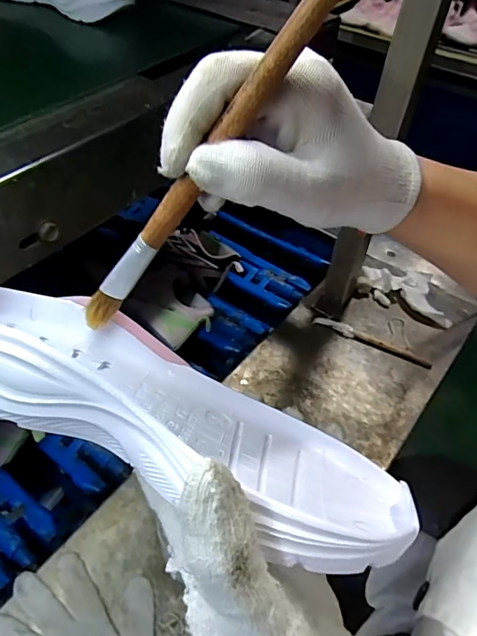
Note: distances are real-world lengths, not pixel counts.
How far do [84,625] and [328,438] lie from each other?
0.370 m

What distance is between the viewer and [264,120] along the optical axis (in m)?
0.196

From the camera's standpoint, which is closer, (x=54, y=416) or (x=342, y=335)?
(x=54, y=416)

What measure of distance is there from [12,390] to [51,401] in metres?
0.017

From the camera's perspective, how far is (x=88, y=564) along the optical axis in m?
0.505

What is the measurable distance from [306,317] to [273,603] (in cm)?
61.0

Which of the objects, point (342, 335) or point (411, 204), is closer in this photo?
point (411, 204)

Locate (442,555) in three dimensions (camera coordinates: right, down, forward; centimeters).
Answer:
(12.2, 14.2, 29.2)

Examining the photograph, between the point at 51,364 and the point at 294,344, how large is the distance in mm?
556

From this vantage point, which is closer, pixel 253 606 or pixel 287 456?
pixel 253 606

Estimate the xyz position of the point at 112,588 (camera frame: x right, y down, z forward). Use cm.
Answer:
(-13.0, 27.9, 49.4)

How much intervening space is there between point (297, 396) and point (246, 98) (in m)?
0.530

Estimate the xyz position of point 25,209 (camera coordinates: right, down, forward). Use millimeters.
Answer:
(-154, -78, 341)

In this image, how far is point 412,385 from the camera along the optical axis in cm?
68.4

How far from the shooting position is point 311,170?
195 mm

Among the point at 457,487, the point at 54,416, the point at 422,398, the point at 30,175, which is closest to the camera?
the point at 54,416

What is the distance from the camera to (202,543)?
17.1 centimetres

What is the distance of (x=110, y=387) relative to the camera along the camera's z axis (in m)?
0.205

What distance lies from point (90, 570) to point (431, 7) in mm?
683

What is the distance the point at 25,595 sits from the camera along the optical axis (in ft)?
1.567

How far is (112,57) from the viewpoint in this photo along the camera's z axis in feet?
1.762

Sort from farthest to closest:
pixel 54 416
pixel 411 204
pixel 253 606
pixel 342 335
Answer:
pixel 342 335
pixel 411 204
pixel 54 416
pixel 253 606

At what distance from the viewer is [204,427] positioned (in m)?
0.244
